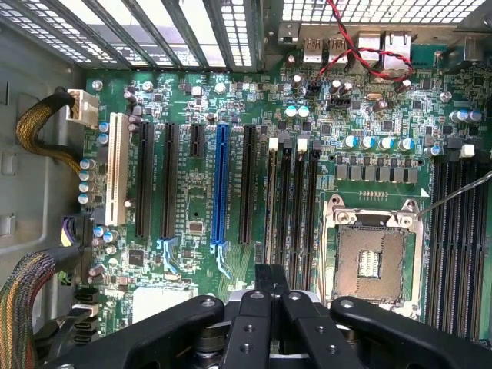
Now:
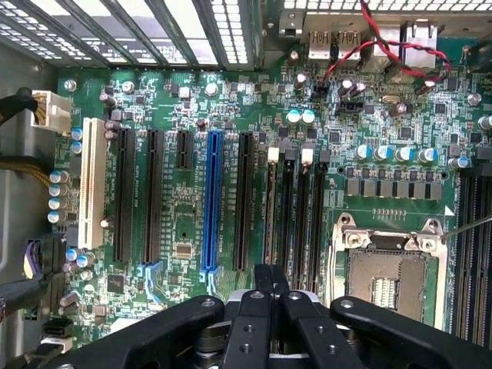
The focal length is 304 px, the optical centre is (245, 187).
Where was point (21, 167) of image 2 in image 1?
[58, 154]
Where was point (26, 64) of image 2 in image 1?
[61, 67]
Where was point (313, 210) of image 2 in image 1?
[307, 192]
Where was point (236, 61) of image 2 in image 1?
[241, 64]
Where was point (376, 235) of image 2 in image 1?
[361, 213]
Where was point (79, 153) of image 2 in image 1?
[106, 143]
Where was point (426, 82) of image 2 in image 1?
[403, 82]
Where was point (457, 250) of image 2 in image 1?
[431, 227]
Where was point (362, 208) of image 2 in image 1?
[350, 190]
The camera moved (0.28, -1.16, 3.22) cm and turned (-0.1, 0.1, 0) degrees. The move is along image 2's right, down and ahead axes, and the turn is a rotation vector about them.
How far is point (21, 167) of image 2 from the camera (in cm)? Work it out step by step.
Match in image 1: (58, 154)
Lens distortion: small
Corrected for the turn = (58, 154) rotated by (0.1, -0.1, 0) degrees = (57, 153)
Shift in x = 57 − 21 = 36 px
Pixels from centre = 57 − 245 = -188 px
Depth = (focal length × move right − pixels from centre × move ahead) ÷ shift = (304 × 0.28 − (-188) × 3.22) ÷ 36 = (85.12 − (-605.36)) ÷ 36 = 690.48 ÷ 36 = 19.2 cm
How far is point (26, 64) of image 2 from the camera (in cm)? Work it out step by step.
Match in image 1: (61, 67)
Lens distortion: small
Corrected for the turn = (61, 67) rotated by (0.1, -0.1, 0) degrees = (60, 66)
Shift in x = 60 − 26 = 34 px
Pixels from centre = 60 − 245 = -185 px
Depth = (focal length × move right − pixels from centre × move ahead) ÷ shift = (304 × 0.28 − (-185) × 3.22) ÷ 34 = (85.12 − (-595.7)) ÷ 34 = 680.82 ÷ 34 = 20.0 cm
